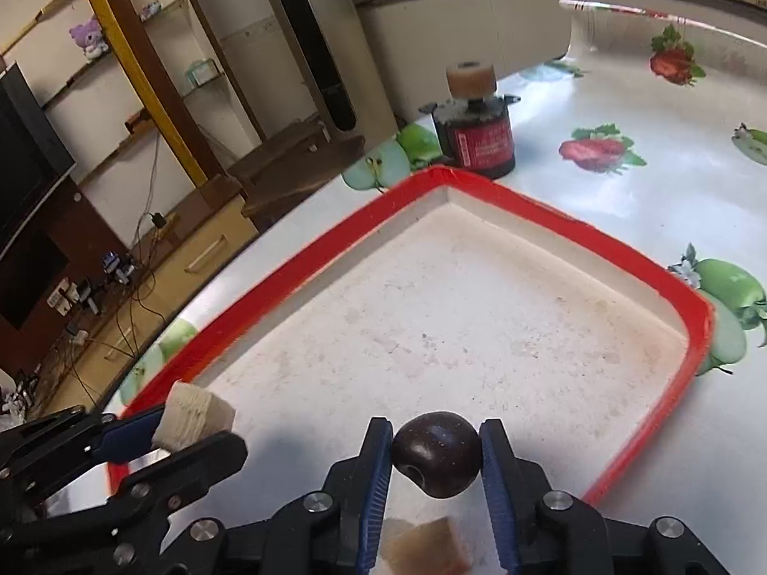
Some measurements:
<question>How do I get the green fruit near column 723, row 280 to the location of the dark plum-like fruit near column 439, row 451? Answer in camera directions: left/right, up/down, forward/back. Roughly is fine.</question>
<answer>left by 168 millimeters; down by 66 millimeters; back by 63 millimeters</answer>
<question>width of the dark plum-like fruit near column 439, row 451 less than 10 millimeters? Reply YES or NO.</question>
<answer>NO</answer>
